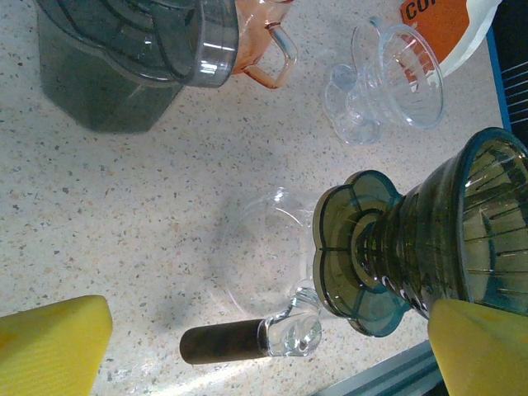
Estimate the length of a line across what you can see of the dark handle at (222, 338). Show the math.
Physical size ≈ 2.1 cm
Edges: (221, 324), (225, 361)
Apparent size = √((225 − 221)² + (361 − 324)²) = 37 px
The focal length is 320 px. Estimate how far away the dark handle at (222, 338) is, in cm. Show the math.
Depth = focal length × physical size / apparent size = 320 × 2.1 / 37 = 18.2 cm
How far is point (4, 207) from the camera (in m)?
0.190
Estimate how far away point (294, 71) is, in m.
0.335
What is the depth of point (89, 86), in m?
0.176
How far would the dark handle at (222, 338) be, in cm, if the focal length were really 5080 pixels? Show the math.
Depth = focal length × physical size / apparent size = 5080 × 2.1 / 37 = 288.3 cm
